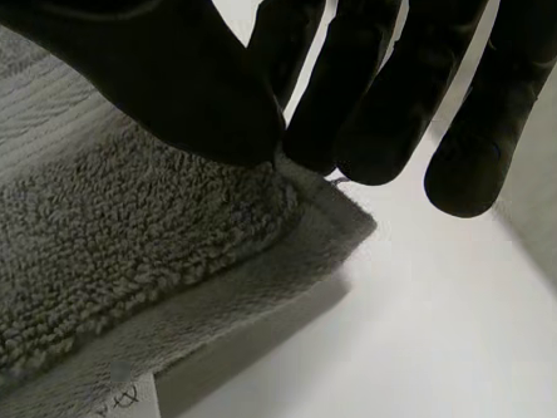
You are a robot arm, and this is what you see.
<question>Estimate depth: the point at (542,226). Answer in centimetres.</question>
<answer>The depth is 53.9 centimetres.</answer>
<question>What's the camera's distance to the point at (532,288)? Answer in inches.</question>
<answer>The camera is 20.5 inches from the point at (532,288).</answer>
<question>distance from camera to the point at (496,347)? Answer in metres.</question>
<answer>I'd estimate 0.436 metres.</answer>
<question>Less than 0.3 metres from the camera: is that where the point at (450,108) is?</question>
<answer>No.</answer>
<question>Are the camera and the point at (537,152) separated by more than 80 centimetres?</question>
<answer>No.</answer>
